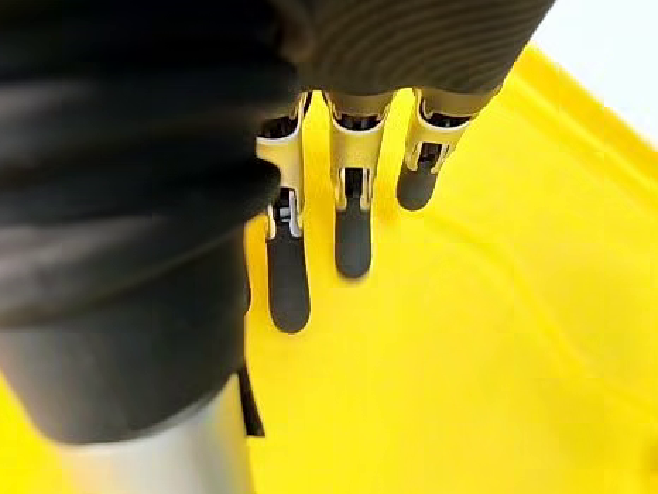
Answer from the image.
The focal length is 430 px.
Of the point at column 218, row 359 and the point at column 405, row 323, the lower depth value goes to the point at column 218, row 359.
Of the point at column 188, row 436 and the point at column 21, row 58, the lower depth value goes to the point at column 21, row 58.
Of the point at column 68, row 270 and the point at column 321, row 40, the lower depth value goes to the point at column 68, row 270.
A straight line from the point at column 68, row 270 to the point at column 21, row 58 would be 22 millimetres long.
